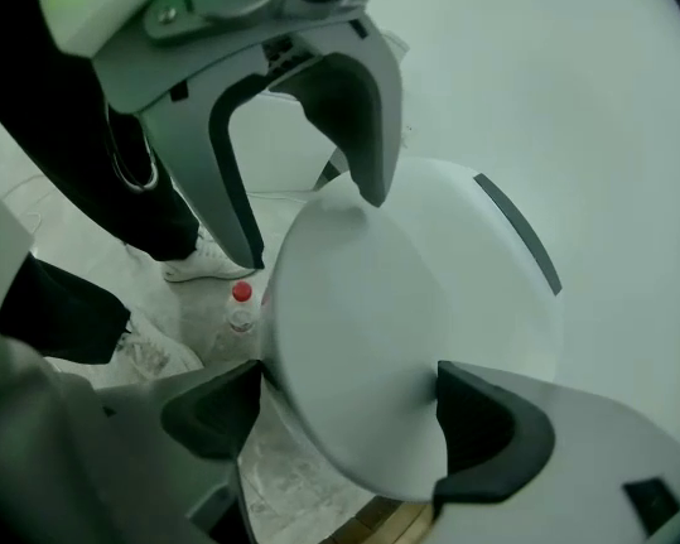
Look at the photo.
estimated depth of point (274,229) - 678mm
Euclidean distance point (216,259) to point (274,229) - 265mm
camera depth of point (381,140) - 92mm
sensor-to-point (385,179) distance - 110mm
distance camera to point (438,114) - 485mm
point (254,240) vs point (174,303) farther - point (174,303)
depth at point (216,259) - 460mm
